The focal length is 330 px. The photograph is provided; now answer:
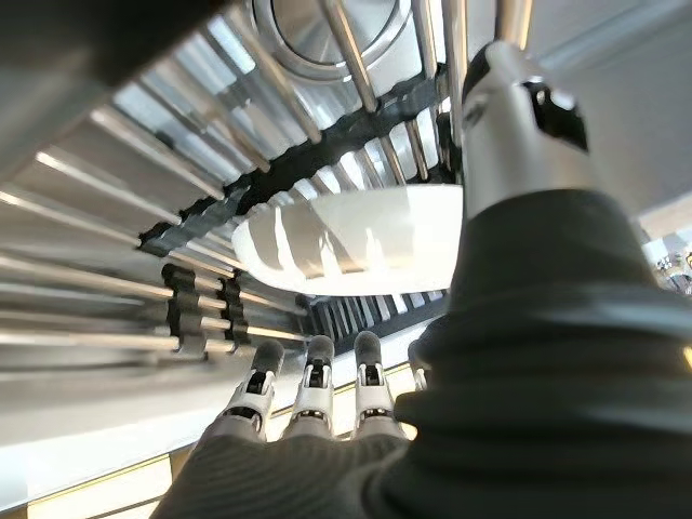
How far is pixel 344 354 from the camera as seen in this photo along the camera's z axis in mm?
346

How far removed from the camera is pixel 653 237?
0.303 metres

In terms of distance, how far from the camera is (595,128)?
0.317 metres

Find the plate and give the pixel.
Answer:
(357, 251)
